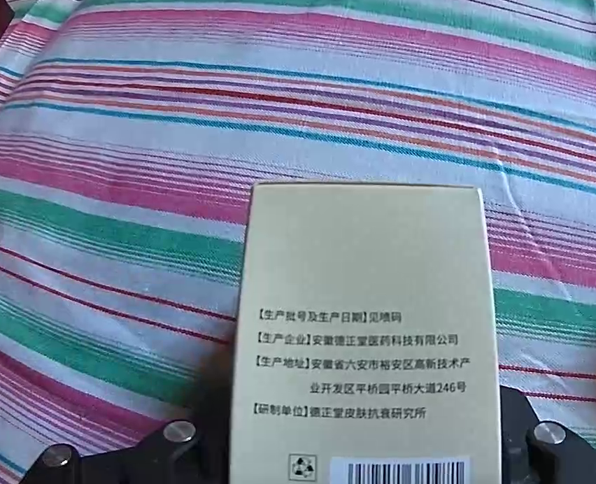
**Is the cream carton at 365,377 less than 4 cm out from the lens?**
No.

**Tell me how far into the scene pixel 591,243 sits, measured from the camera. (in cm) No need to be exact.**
Depth: 13 cm.

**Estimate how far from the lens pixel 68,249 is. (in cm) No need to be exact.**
Its depth is about 15 cm.

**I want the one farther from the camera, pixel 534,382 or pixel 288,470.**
That would be pixel 534,382.

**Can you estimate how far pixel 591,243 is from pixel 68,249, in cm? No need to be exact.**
Roughly 19 cm in a straight line.

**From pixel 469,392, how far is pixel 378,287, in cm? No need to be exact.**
I'd say 3 cm.

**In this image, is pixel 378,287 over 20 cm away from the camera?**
No.

